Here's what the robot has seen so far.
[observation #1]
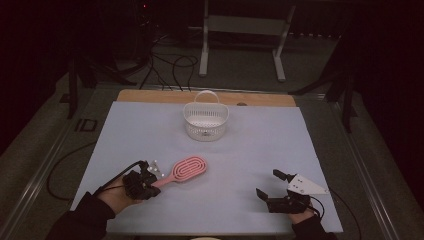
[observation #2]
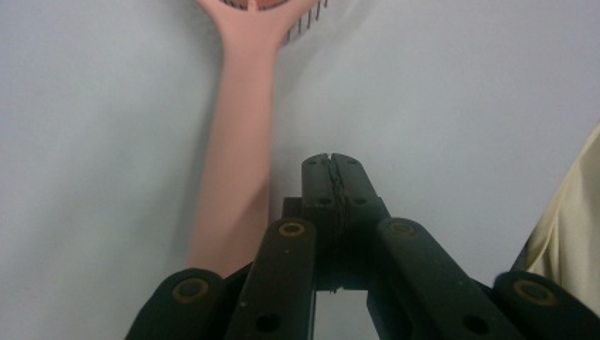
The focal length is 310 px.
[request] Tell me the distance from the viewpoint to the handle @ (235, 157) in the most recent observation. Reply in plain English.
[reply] Approximately 11.3 centimeters.
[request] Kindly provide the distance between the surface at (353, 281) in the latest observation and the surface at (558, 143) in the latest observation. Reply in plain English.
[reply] About 14.3 centimeters apart.
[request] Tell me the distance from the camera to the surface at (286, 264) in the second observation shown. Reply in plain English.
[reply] I'd say 6.0 centimeters.
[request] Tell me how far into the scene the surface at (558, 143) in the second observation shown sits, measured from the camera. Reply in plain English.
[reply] Roughly 15.1 centimeters from the viewpoint.
